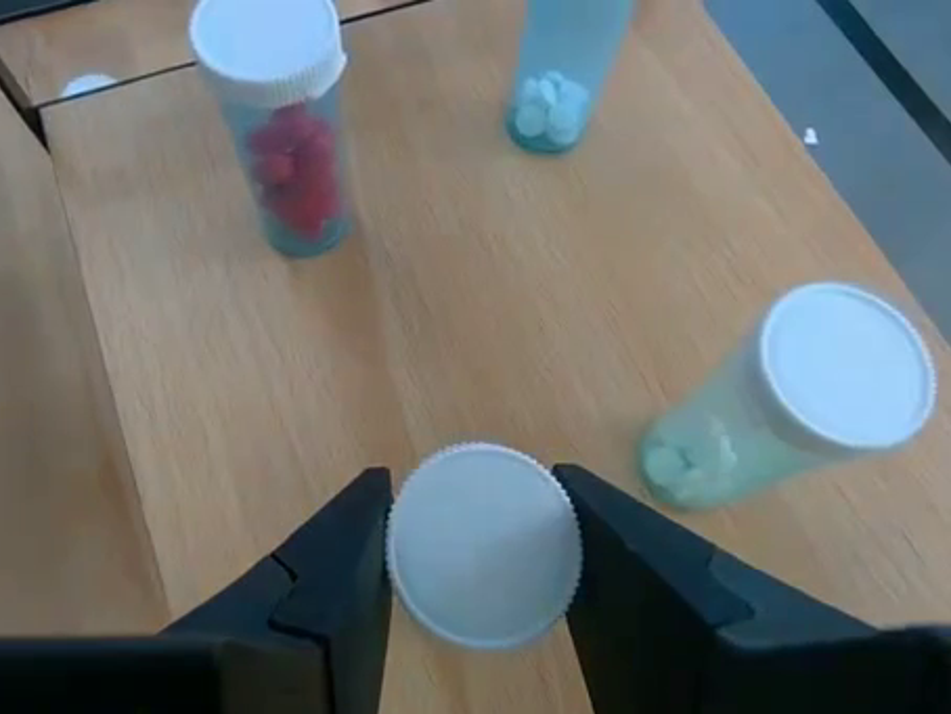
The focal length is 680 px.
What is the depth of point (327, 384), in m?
0.157
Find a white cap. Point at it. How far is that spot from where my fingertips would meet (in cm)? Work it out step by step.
Where the fingertips would meet: at (482, 493), depth ≈ 10.9 cm
White cap: at (482, 526), depth ≈ 8.9 cm
Ahead = object depth - fingertip depth = 8.9 - 10.9 = -2.0 cm
Right of the fingertips ≈ -0.2 cm
Down from the fingertips ≈ 0.1 cm
Distance = √(ahead² + right² + down²) = √((-2.0)² + (-0.2)² + 0.1²) = 2.0 cm
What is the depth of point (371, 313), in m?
0.164
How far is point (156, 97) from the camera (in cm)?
18.4
